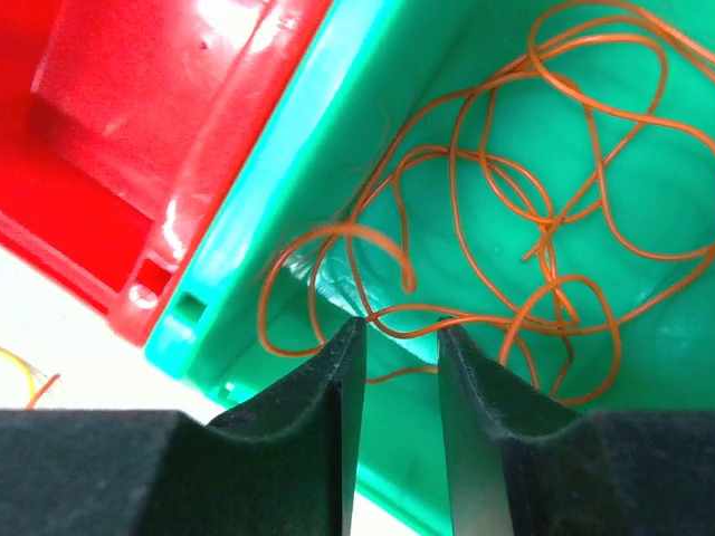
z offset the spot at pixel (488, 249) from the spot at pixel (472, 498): 9.0 cm
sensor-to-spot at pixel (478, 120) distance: 15.0 cm
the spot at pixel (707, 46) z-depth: 12.7 cm
